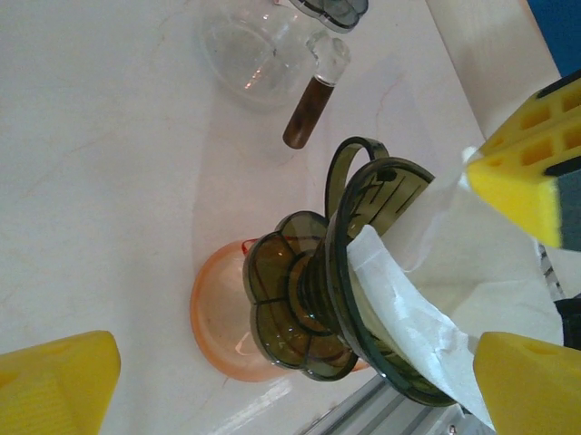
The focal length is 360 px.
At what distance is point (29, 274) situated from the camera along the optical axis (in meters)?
0.21

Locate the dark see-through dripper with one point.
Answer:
[363, 299]

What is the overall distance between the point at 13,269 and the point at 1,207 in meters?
0.04

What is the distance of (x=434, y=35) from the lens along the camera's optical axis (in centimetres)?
64.7

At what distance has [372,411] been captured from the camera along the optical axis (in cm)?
32.0

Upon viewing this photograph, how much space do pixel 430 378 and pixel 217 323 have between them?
17.2cm

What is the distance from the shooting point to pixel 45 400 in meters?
0.07

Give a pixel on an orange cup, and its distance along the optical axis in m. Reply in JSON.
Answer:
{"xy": [218, 317], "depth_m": 0.257}

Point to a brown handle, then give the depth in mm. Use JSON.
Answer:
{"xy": [309, 112], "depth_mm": 292}

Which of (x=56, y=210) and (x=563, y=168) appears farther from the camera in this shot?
(x=56, y=210)

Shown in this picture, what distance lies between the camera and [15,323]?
0.20 meters

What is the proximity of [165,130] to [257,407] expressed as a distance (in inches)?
8.79

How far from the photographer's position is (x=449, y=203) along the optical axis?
15.0 centimetres

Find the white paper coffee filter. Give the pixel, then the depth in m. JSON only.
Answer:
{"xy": [454, 281], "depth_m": 0.165}

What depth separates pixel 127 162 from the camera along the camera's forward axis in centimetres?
25.7

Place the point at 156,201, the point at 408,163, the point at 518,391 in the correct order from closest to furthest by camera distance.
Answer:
1. the point at 518,391
2. the point at 408,163
3. the point at 156,201

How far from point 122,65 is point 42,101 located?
67 mm

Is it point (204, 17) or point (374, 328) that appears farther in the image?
point (204, 17)

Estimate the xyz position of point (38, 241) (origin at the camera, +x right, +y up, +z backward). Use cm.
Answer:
(-15.2, -1.5, -21.3)

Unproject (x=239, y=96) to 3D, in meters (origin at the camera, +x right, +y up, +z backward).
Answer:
(-0.049, 0.114, -0.336)

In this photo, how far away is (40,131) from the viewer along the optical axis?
0.755ft
